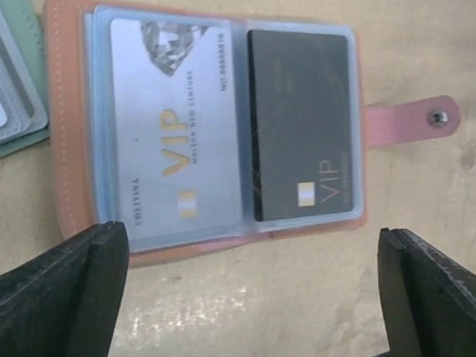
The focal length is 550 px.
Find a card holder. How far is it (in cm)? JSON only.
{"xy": [142, 64], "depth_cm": 21.3}
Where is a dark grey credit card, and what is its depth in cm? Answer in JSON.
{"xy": [300, 61], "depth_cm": 25.2}
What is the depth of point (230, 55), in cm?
23.5
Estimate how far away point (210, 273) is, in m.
0.247
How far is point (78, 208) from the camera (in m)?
0.203
